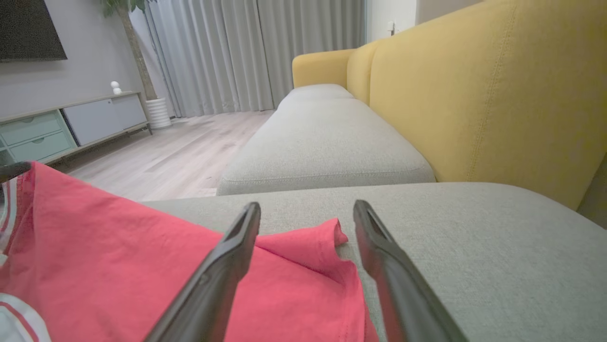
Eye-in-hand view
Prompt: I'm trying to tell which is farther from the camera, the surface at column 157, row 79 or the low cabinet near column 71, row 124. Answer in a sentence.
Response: Between the low cabinet near column 71, row 124 and the surface at column 157, row 79, the one that lies farther from the camera is the surface at column 157, row 79.

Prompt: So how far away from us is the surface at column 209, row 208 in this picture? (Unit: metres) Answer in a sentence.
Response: The depth at the surface at column 209, row 208 is 0.38 m.

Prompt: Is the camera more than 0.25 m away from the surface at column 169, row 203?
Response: Yep.

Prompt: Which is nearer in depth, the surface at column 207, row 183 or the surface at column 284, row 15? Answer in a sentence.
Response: Measured from the camera, the closer of the surface at column 207, row 183 and the surface at column 284, row 15 is the surface at column 207, row 183.

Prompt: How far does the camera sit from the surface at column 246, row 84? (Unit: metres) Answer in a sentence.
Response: From the viewpoint of this photo, the surface at column 246, row 84 is 3.50 m away.

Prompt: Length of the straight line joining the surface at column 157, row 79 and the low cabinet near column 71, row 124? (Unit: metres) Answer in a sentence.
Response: Going straight from the surface at column 157, row 79 to the low cabinet near column 71, row 124 covers 1.88 m.

